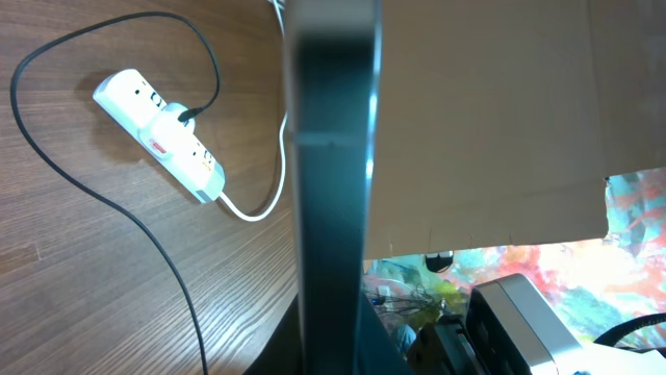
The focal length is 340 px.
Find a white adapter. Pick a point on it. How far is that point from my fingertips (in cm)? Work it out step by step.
Where the fingertips would meet: pixel (330, 308), depth ≈ 9.5 cm
White adapter: pixel (126, 95), depth ≈ 39.9 cm
Forward = object depth − fingertip depth = 39.9 − 9.5 = 30.4 cm
Right of the fingertips ≈ -24.6 cm
Down from the fingertips ≈ -14.5 cm
Straight-line distance = √(forward² + right² + down²) = √(30.4² + (-24.6)² + (-14.5)²) = 41.7 cm
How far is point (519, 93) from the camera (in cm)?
78.8
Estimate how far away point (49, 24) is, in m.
0.360
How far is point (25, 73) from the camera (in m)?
0.334
